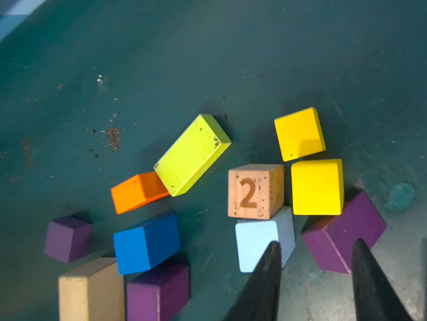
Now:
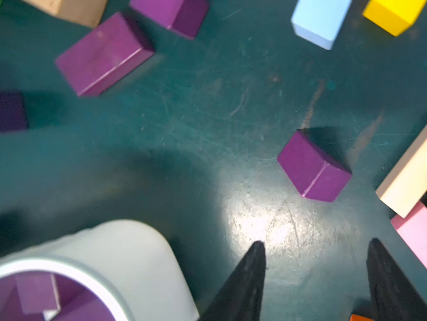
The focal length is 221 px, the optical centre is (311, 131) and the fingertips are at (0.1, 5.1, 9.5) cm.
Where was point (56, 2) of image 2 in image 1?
out of view
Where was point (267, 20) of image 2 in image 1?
[234, 249]
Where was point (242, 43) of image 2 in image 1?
[225, 281]
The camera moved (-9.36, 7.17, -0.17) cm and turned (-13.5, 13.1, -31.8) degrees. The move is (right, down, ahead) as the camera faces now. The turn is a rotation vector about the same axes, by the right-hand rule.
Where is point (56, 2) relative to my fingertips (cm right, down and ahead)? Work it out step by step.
In image 1: out of view, so can't triangulate
Depth by eye: about 14.0 cm
Right of the camera: about -16.3 cm
Down from the camera: about -7.6 cm
Offset = (right, down, depth) - fingertips = (-16.3, -7.6, 14.0) - (0.1, 5.1, 9.5) = (-16.4, -12.7, 4.5) cm
If I closed now, would that point be between the fingertips? no
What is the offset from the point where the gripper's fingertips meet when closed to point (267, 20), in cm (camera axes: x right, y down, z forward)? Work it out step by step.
In image 1: (234, 249)
Lens distortion: small
Without the rotation = (234, 249) rotated by (13.5, -13.1, 31.8) degrees = (139, 128)
Shift in x = 139 - 267 = -128 px
Pixels from centre = 139 - 311 = -172 px
Depth = (focal length * move right - pixels from centre * move ahead) / shift = (221 * (-9.36) - (-172) * (-0.17)) / (-128) = (-2068.56 - 29.24) / (-128) = -2097.8 / (-128) = 16.4 cm
Right of the camera: about -3.3 cm
Down from the camera: about -7.7 cm
Offset = (right, down, depth) - fingertips = (-3.3, -7.7, 16.4) - (0.1, 5.1, 9.5) = (-3.4, -12.8, 6.9) cm
If I closed now, would that point be between the fingertips? no
